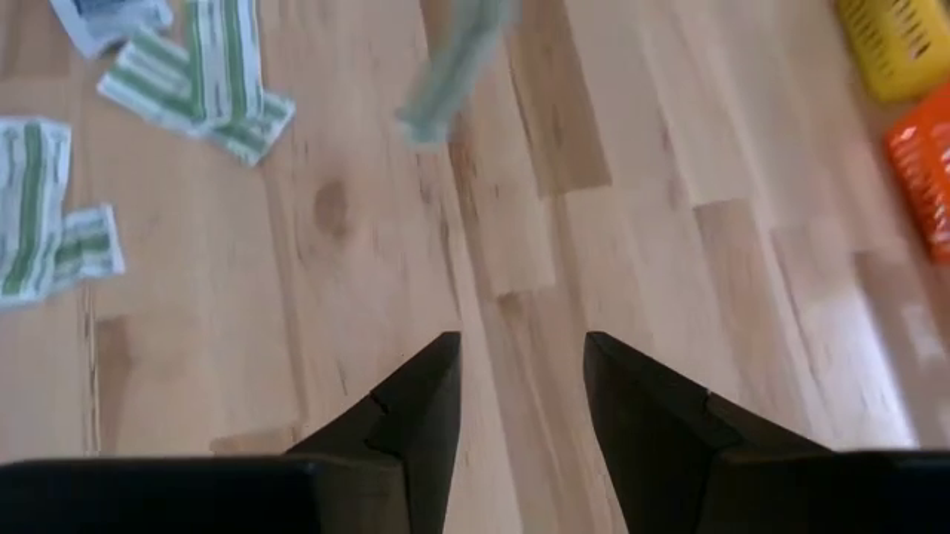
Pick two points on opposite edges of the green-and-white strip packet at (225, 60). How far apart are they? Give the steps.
True size ≈ 3.5 cm
Endpoints: (190, 64), (259, 58)
Apparent size = √((259 − 190)² + (64 − 58)²) = 69 px
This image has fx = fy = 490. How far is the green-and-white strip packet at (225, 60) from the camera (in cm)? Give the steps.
Depth = focal length × true size / apparent size = 490 × 3.5 / 69 = 24.9 cm
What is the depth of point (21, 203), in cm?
22.5
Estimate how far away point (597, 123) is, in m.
0.280
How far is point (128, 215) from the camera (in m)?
0.232
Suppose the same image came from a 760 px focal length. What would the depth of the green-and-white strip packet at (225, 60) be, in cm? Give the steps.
Depth = focal length × true size / apparent size = 760 × 3.5 / 69 = 38.6 cm
